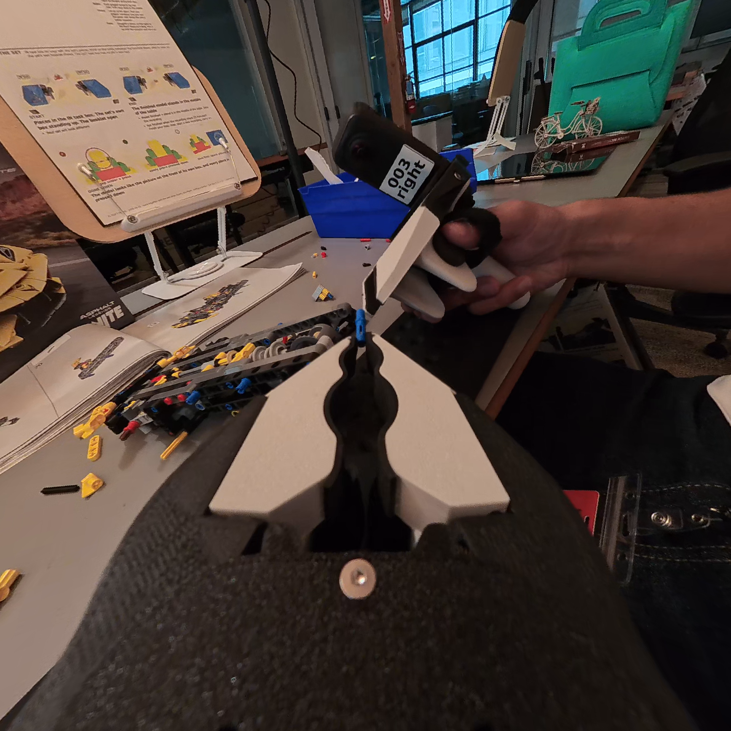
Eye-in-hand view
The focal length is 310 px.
Which has more distance from the camera: the open booklet @ x=79, y=379 or the blue pin @ x=359, y=322? Answer in a sentence.
Answer:
Of the two, the blue pin @ x=359, y=322 and the open booklet @ x=79, y=379, the farther is the open booklet.
Check: the spot at x=343, y=50 nearer than 10000 mm to camera? (Y/N)
Answer:
Y
Which is at less depth: the spot at x=427, y=497 or the spot at x=386, y=171? Answer in a sentence.
Answer:
The spot at x=427, y=497 and the spot at x=386, y=171 differ in depth, and the closer of them is the spot at x=427, y=497.
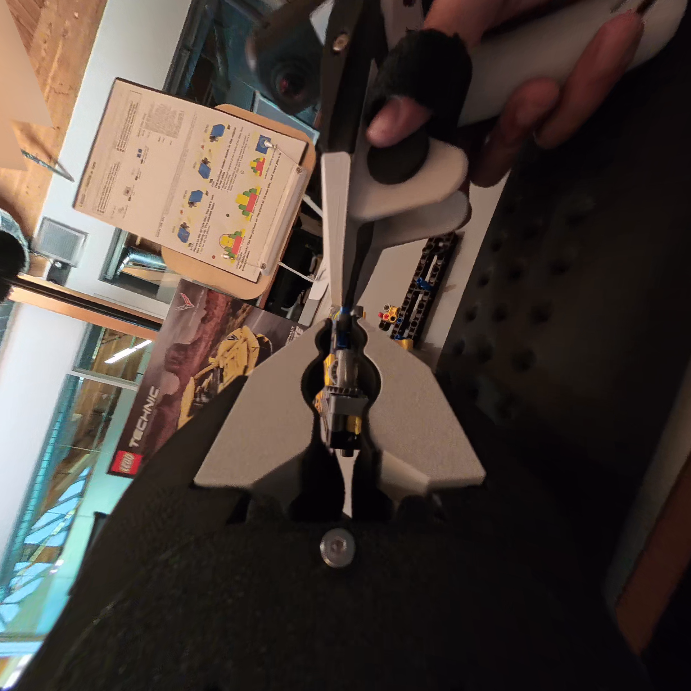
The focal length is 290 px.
Which has more distance from the camera: the spot at x=109, y=354 or the instruction sheet @ x=194, y=179? Answer in a sentence.
Answer:
Of the two, the instruction sheet @ x=194, y=179 and the spot at x=109, y=354, the farther is the spot at x=109, y=354.
Check: the set box @ x=194, y=374 nearer than 1000 mm to camera? (Y/N)
Answer:
Y
Which is at less depth: the spot at x=90, y=393 or the spot at x=412, y=361? Answer in a sentence.
Answer:
The spot at x=90, y=393 and the spot at x=412, y=361 differ in depth, and the closer of them is the spot at x=412, y=361.
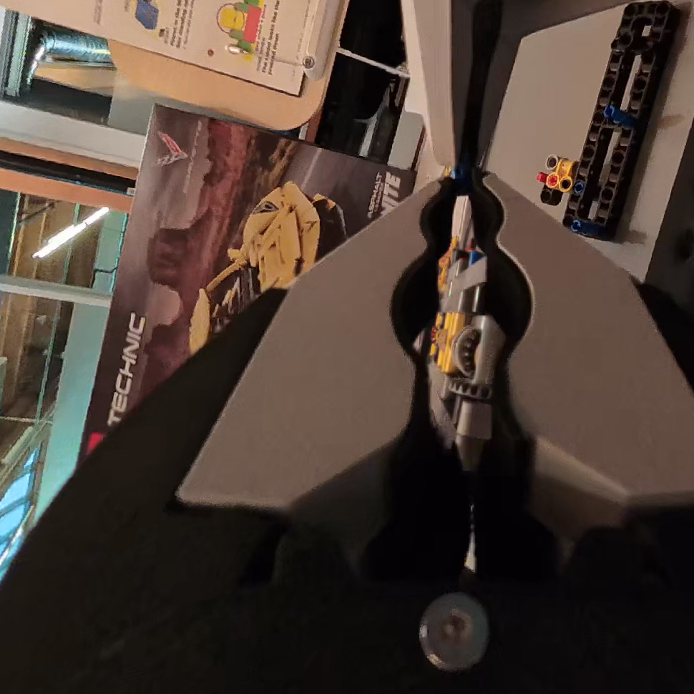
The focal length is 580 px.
Which has more distance from the camera: the spot at x=587, y=8 or the set box @ x=229, y=249? Answer in a sentence.
Answer:
Of the two, the set box @ x=229, y=249 and the spot at x=587, y=8, the farther is the set box @ x=229, y=249.
Check: the spot at x=323, y=155 nearer than 400 mm to camera? (Y/N)
Answer:
N
Which is at less depth: the spot at x=250, y=136 or the spot at x=275, y=446? Answer in a sentence.
Answer:
The spot at x=250, y=136 and the spot at x=275, y=446 differ in depth, and the closer of them is the spot at x=275, y=446.
